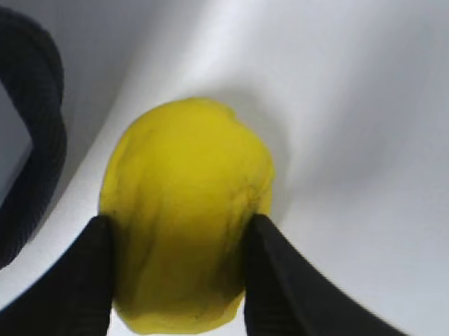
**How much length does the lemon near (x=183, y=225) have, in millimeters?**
64 mm.

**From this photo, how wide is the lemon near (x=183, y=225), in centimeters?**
3.9 cm.

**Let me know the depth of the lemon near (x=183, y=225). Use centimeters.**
10.7 cm.

